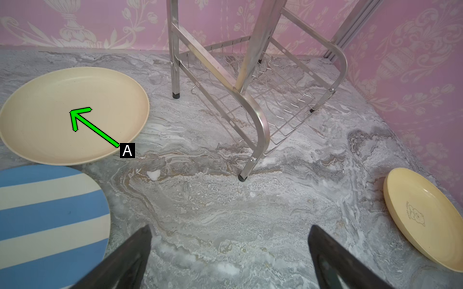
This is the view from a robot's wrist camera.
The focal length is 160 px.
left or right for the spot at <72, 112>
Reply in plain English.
To center on the spot at <72, 112>, the arm must translate left.
